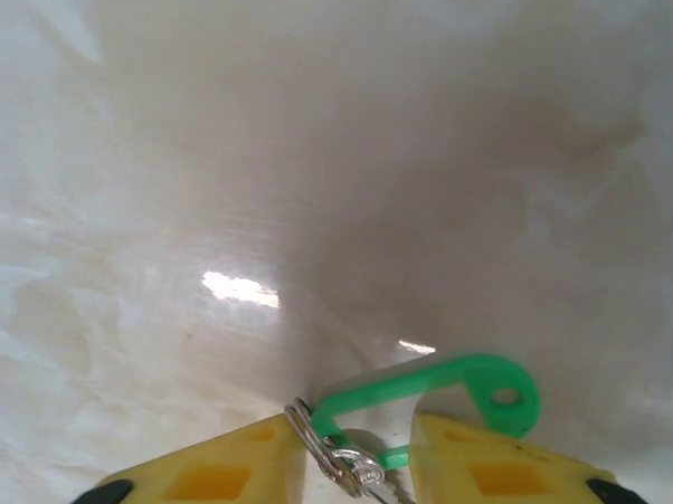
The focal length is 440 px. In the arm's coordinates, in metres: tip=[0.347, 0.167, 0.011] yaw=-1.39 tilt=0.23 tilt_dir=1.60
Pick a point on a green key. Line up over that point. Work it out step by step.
Green key: pixel (436, 378)
Spot straight below the gripper: (363, 424)
Error right in the image: about 0.015 m
Error up in the image: about 0.016 m
Image right, in the arm's axes = (cos(yaw), sin(yaw)) = (cos(-1.39), sin(-1.39)) = (0.180, -0.984)
Image up, in the arm's axes = (-sin(yaw), cos(yaw)) = (0.984, 0.180)
Move = error right * image right + error up * image up = 0.015 * (0.180, -0.984) + 0.016 * (0.984, 0.180) = (0.018, -0.012) m
Target = tip + move = (0.347, 0.167) + (0.018, -0.012) = (0.365, 0.155) m
Length of the move = sqrt(0.018^2 + (-0.012)^2) = 0.022 m
Lined up already (within 0.02 m)? 0.022 >= 0.02, so no
